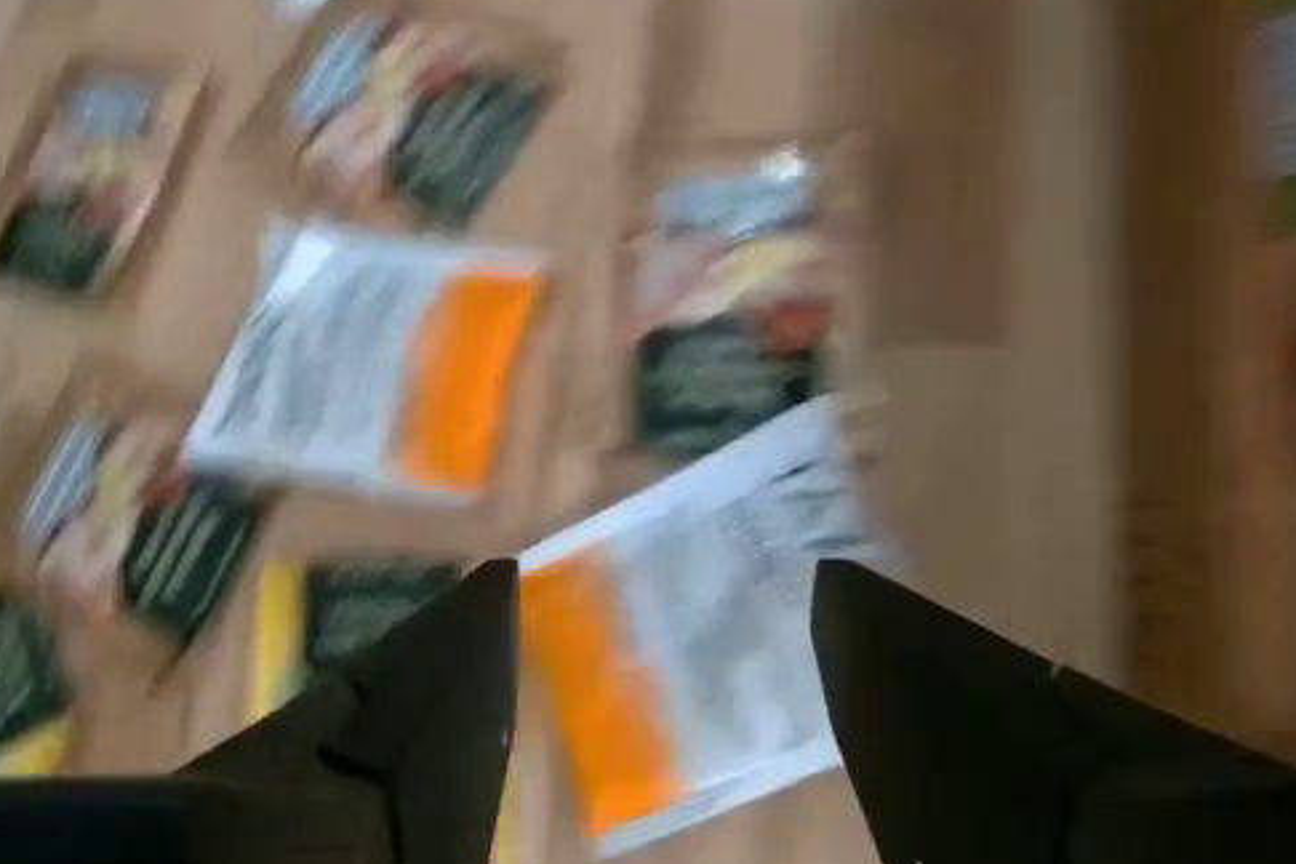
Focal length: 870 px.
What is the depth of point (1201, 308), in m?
0.15
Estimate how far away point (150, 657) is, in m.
0.21
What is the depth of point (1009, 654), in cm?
7.6
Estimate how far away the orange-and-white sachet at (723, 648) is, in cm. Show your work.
True size ≈ 6.6 cm
Edge pixels: (656, 487), (783, 789)
Size in the image = √((783 − 656)² + (789 − 487)²) = 328 px
Depth = focal length × true size / size in the image = 870 × 6.6 / 328 = 17.5 cm
